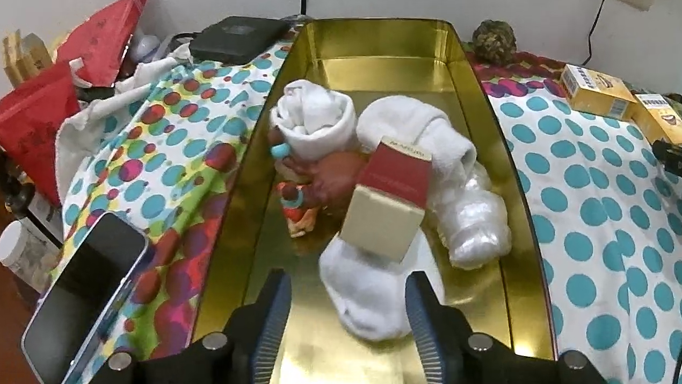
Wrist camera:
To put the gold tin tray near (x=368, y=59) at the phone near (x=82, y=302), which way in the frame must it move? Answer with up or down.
down
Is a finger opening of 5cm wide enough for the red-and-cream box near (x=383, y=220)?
yes
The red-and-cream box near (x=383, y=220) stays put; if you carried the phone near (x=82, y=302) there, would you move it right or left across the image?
right
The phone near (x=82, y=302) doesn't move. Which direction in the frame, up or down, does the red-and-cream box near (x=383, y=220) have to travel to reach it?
down
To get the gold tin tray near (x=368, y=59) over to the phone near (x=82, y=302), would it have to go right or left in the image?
left
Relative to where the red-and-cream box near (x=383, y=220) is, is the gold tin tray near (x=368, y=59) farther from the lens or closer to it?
farther
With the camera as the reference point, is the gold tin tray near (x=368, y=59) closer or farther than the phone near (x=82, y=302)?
farther
